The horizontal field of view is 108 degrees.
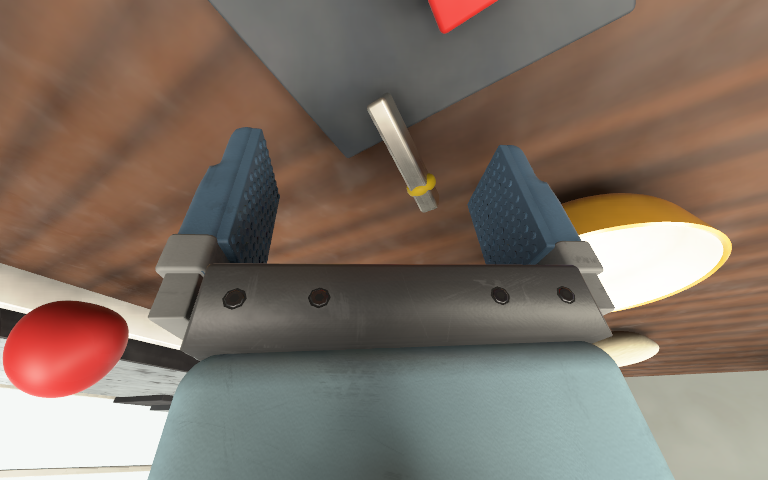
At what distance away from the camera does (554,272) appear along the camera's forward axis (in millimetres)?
75

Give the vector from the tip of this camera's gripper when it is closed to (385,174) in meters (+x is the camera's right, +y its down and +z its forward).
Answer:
(0.002, -0.014, 0.064)

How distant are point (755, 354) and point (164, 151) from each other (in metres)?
0.888

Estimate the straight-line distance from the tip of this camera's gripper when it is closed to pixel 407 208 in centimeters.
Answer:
9.3

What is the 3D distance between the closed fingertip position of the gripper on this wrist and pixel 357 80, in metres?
0.046

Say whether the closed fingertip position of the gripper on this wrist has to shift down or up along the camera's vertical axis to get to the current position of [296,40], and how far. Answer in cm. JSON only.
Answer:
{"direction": "up", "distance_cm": 5.4}

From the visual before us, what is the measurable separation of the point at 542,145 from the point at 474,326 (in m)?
0.149

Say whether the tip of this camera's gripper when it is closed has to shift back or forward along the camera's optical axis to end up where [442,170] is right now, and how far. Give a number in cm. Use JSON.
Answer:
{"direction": "forward", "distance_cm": 5.9}

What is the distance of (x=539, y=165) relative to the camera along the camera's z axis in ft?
0.592

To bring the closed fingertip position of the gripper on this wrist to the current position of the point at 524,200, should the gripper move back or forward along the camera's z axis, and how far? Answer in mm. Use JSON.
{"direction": "back", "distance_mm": 26}

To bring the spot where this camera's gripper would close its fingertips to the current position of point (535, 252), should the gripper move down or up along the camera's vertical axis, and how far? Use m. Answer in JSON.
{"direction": "down", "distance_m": 0.035}

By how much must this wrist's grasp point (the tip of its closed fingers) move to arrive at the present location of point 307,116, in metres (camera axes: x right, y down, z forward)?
(-0.042, -0.039, 0.031)

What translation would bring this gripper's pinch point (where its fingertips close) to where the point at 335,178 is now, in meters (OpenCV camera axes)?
(-0.033, -0.012, 0.069)

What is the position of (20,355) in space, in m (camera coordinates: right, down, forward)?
(-0.306, 0.097, 0.238)

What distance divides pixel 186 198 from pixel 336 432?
23.4 centimetres

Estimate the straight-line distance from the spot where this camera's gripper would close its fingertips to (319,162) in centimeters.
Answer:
7.4

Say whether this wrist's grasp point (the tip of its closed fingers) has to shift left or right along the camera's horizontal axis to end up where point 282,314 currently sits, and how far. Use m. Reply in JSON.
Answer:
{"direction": "left", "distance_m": 0.021}

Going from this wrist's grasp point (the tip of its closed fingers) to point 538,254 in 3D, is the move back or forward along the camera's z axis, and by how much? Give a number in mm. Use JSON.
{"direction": "back", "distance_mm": 34}

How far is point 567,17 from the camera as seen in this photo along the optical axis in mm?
110

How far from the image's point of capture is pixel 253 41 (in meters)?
0.121
